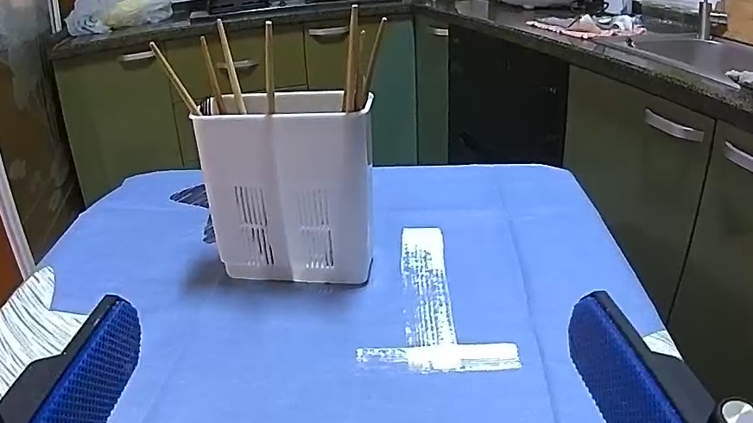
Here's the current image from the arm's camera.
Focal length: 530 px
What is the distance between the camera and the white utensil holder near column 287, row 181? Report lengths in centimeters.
42.0
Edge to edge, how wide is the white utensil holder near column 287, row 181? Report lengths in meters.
0.137
